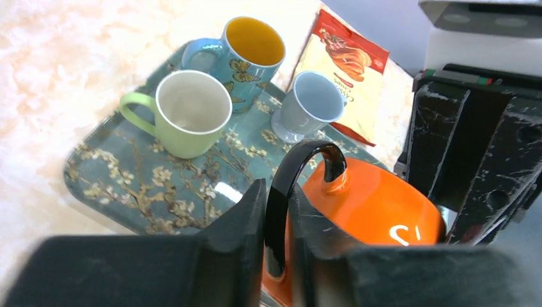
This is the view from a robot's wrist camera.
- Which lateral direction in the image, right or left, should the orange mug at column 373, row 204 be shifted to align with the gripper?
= left
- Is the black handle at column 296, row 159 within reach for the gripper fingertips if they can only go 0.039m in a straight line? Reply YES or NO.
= YES
